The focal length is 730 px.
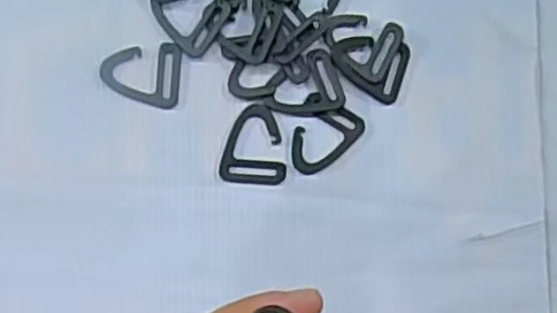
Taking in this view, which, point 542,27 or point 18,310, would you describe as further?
point 542,27

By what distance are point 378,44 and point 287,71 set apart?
0.05 m

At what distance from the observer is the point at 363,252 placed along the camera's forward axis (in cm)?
40.3

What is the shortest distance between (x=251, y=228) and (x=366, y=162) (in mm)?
74

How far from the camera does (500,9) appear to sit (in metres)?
0.43

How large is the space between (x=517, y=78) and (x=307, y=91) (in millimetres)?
120

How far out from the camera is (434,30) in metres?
0.42

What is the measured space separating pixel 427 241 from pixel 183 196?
0.14 meters

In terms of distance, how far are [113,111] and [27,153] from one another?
53mm

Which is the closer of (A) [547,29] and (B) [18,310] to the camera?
(B) [18,310]

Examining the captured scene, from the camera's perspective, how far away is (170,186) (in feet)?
1.31

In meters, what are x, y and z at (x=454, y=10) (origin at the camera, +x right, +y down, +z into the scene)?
(0.101, -0.084, 0.423)

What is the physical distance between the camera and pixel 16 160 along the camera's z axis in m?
0.40

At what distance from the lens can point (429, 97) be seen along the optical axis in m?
0.42

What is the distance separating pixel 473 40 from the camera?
42.2 cm

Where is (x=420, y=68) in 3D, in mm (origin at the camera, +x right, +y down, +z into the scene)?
(80, -50, 418)

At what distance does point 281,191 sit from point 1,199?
153 mm

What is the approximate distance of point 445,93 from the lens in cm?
41.6

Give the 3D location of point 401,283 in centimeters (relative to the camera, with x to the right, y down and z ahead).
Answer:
(6.7, 6.9, 40.2)

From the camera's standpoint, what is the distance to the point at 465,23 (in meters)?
0.42
